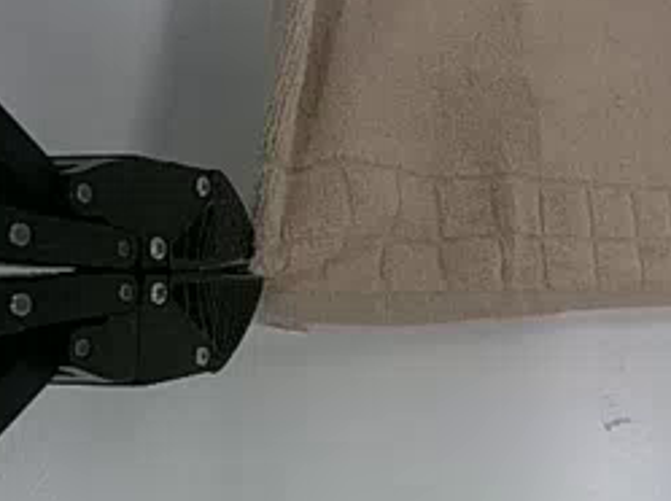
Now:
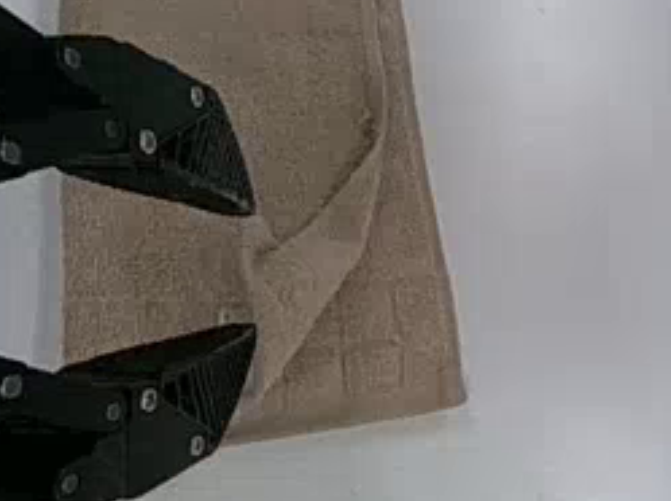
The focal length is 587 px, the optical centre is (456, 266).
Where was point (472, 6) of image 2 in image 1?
out of view
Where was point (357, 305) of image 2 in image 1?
out of view
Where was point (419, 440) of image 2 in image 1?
out of view
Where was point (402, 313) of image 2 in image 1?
out of view
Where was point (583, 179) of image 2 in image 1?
out of view
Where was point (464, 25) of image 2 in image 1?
out of view
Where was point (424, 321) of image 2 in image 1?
out of view
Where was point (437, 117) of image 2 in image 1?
out of view
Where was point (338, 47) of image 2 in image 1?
out of view
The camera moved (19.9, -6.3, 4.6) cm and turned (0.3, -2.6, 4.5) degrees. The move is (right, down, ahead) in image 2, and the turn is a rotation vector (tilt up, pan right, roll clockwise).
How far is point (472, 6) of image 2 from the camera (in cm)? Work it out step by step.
In image 1: out of view, so can't triangulate
Depth ≈ 37.1 cm
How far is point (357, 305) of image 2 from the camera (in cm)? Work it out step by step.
In image 1: out of view, so can't triangulate
Depth ≈ 29.5 cm
